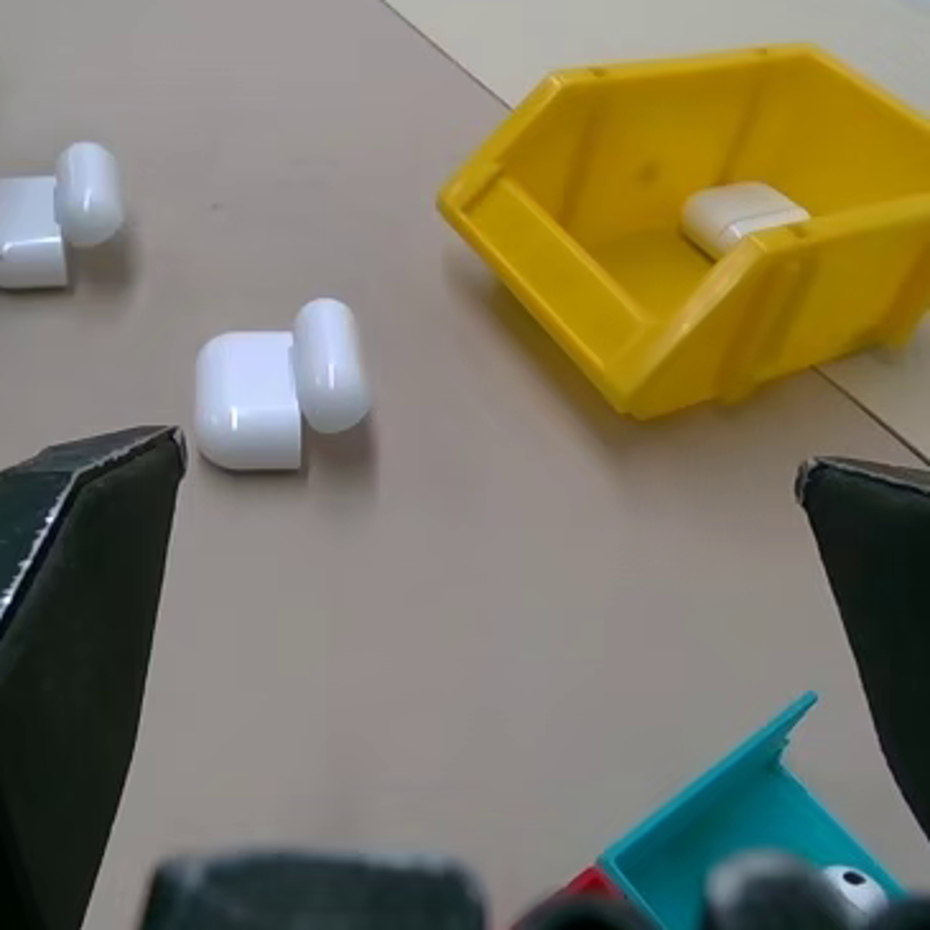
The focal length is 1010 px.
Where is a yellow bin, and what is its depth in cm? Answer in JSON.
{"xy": [747, 279], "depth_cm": 28.3}
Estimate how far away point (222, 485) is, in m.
0.280
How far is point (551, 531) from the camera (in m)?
0.284
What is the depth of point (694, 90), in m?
0.379
